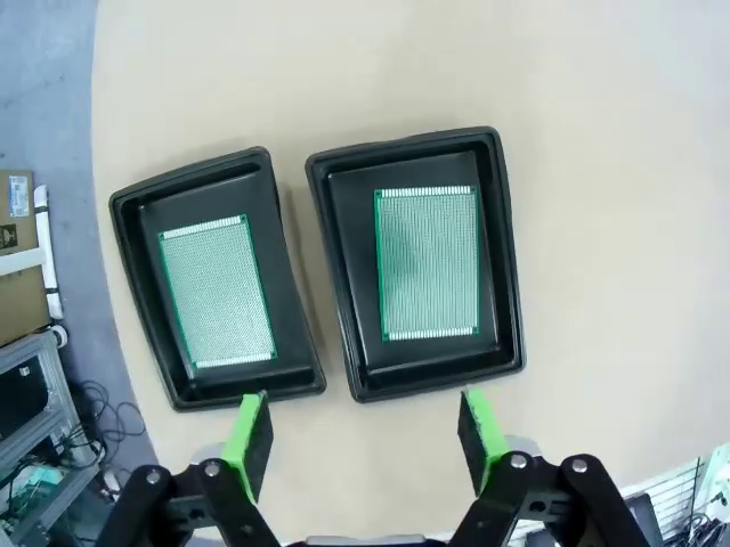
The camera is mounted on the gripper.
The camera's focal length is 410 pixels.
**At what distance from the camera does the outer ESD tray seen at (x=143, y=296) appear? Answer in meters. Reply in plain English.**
That's 0.292 metres.

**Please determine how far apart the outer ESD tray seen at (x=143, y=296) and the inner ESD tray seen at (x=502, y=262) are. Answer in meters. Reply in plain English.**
Around 0.278 metres.

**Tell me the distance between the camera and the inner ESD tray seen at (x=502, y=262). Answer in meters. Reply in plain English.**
Looks like 0.294 metres.

